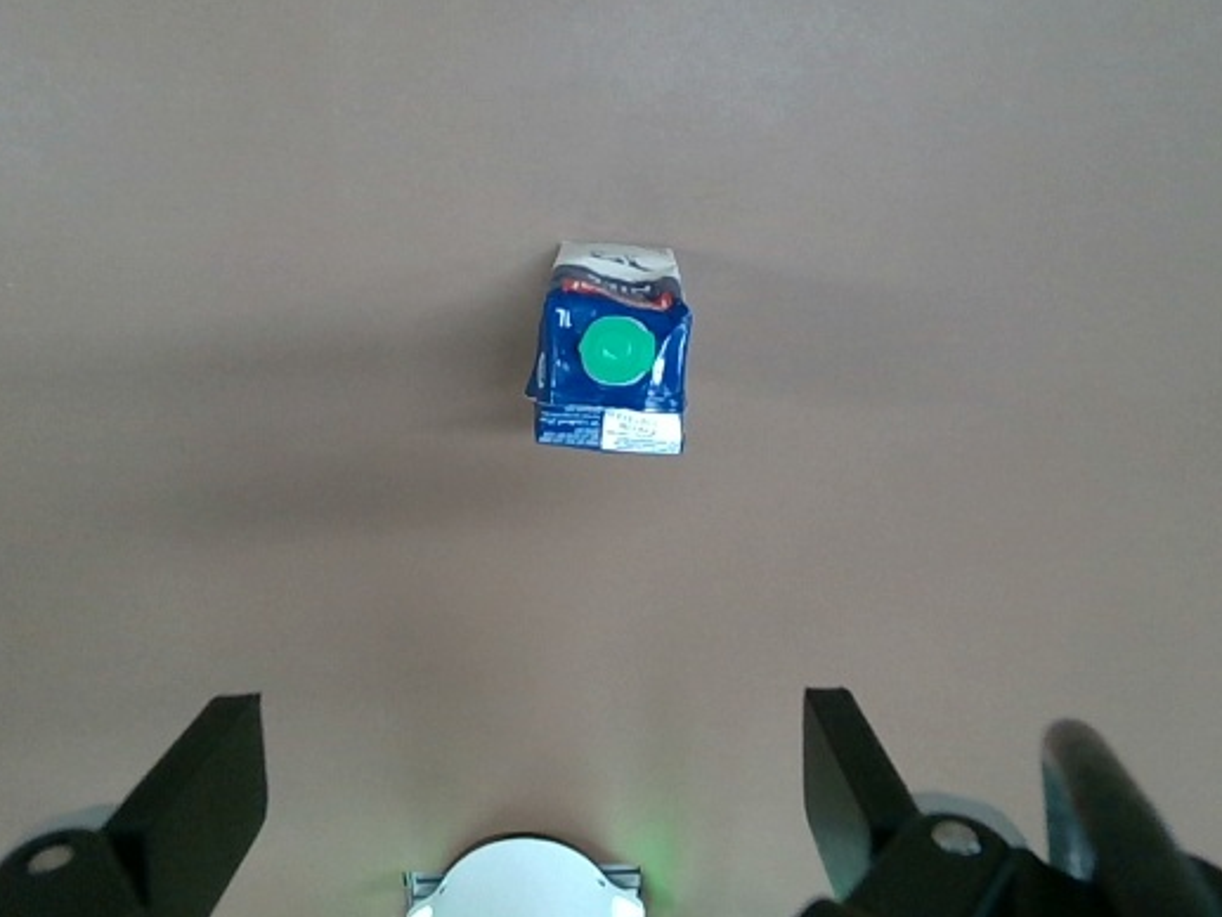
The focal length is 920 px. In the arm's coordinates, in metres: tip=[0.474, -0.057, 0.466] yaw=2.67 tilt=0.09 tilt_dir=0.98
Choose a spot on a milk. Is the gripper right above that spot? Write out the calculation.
Milk: pixel (613, 384)
Where the gripper would land: (571, 380)
Error right in the image ≈ 0.020 m
Error up in the image ≈ -0.001 m
Image right, in the arm's axes = (cos(yaw), sin(yaw)) = (cos(2.67), sin(2.67)) = (-0.891, 0.454)
Image up, in the arm's axes = (-sin(yaw), cos(yaw)) = (-0.454, -0.891)
Move = error right · image right + error up · image up = 0.020 · (-0.891, 0.454) + (-0.001) · (-0.454, -0.891) = (-0.017, 0.010) m
Goal = tip + move = (0.474, -0.057) + (-0.017, 0.010) = (0.457, -0.047) m
Length of the move = √((-0.017)² + 0.010²) = 0.01972 m
Lined up (within 0.02 m)? 0.01972 < 0.02, so yes
